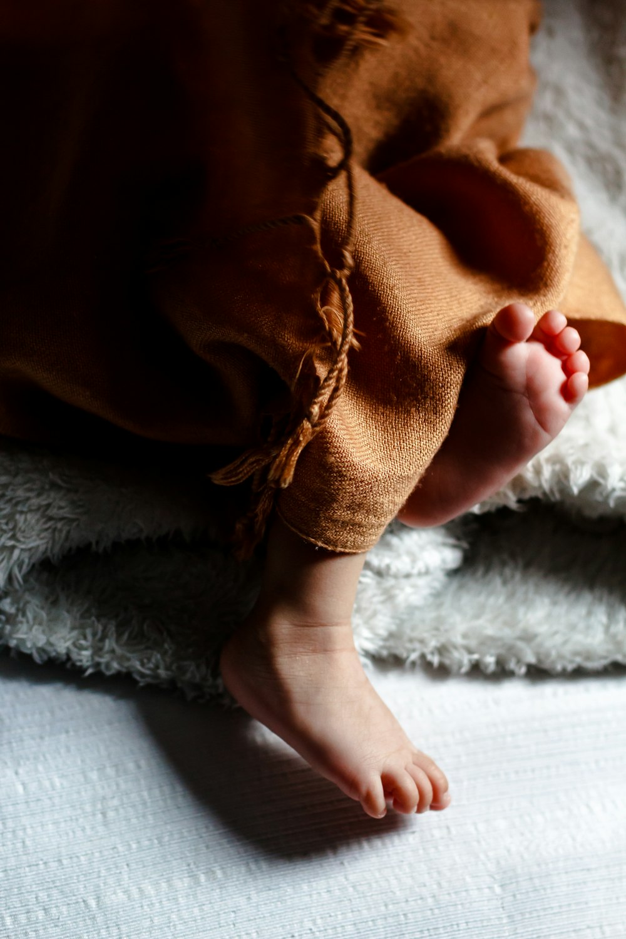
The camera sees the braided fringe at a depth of 0.356 m.
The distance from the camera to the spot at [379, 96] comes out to 0.412 m.
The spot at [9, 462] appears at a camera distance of 0.405 m.
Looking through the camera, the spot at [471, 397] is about 0.383 m away.
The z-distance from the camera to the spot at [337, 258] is 0.373 m.
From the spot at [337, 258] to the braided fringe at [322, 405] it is 0.048 m.
